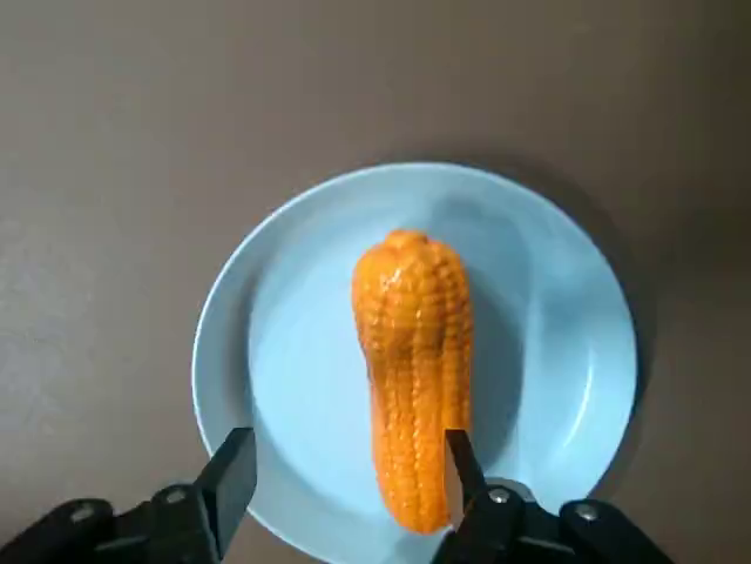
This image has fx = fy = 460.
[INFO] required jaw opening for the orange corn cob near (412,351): 3.7 cm
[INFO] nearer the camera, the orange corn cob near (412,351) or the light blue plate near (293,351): the orange corn cob
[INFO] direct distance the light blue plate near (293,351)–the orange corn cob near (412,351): 6.7 cm
